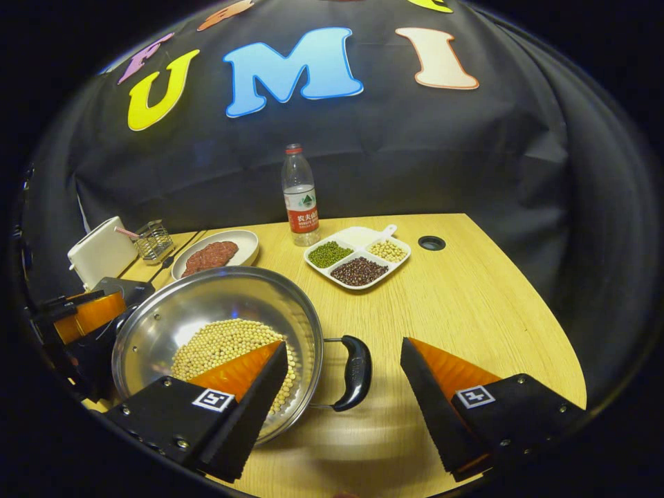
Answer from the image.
Input: Quick one: the spot at (353, 255) or the pot at (207, 305), which is farther out from the camera?
Output: spot at (353, 255)
Input: How far back from the lens is the spot at (484, 248), in centimetres?
Output: 36.5
Input: How much distance lies between the spot at (353, 255) and the pot at (207, 305), point to point, in centimetres?
Output: 25.5
Input: Please compute the straight-line distance between the spot at (193, 209) and the spot at (174, 255). In centimetres, please.
Output: 19.7
Input: Tell me how far it is between the spot at (286, 190) and the spot at (498, 368). In centimetres, please.
Output: 45.9
